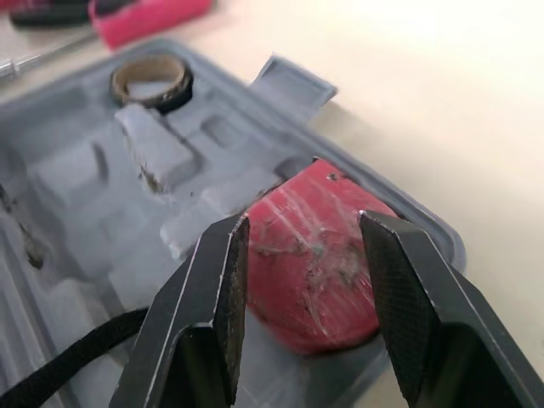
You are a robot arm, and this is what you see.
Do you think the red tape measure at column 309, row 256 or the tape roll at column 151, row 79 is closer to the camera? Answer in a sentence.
Pretty sure it's the red tape measure.

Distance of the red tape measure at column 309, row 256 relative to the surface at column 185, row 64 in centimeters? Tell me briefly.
Just about 14.0 centimetres.

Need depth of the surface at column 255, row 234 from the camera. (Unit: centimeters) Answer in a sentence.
It's 11.2 centimetres away.

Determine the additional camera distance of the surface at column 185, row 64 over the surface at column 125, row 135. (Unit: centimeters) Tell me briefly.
Something like 2.8 centimetres.

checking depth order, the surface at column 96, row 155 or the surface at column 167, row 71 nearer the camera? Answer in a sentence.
The surface at column 96, row 155 is closest.

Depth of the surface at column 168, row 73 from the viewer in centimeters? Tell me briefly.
Roughly 18.9 centimetres from the viewpoint.

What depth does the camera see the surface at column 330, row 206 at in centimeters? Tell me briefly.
11.7 centimetres, roughly.

